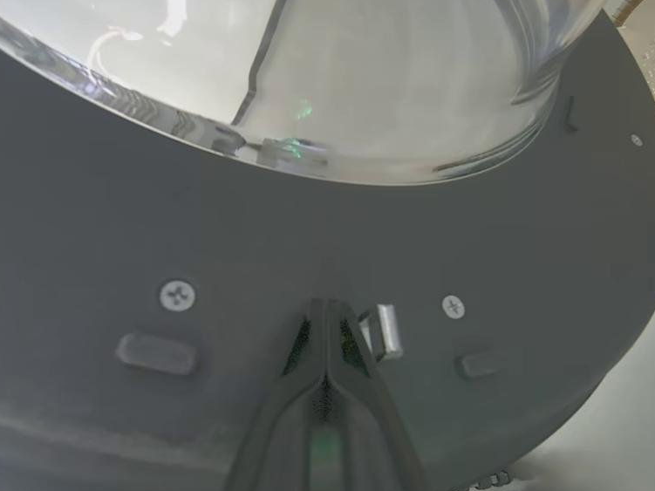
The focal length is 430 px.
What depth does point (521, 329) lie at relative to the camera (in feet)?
0.46

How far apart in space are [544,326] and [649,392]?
17.00 inches

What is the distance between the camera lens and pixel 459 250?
14.4 cm

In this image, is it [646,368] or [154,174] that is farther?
[646,368]

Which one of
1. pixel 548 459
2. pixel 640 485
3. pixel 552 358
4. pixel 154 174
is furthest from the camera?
pixel 548 459

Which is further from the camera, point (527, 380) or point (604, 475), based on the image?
point (604, 475)

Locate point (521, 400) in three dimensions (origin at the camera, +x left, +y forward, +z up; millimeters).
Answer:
(-58, 132, -46)

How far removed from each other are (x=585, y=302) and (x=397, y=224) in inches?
2.98

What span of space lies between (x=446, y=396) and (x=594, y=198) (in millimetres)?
110

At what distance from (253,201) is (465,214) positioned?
2.92 inches

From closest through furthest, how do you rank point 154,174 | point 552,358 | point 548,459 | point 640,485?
point 154,174 → point 552,358 → point 640,485 → point 548,459

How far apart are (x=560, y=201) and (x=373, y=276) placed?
0.296ft

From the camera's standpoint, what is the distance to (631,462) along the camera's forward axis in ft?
1.55

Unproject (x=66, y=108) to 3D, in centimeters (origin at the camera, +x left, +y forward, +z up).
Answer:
(7.1, 11.3, 3.7)

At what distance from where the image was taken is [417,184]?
15.1cm

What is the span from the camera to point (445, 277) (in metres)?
0.14

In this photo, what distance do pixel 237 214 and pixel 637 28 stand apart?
43.6 cm

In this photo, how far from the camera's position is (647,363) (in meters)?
0.47

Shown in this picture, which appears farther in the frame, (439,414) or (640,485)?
(640,485)

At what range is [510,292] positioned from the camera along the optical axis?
14.5 centimetres

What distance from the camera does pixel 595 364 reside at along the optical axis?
14.7cm

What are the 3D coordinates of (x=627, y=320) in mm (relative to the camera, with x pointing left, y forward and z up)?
(-109, 159, -27)

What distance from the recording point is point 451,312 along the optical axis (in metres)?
0.13
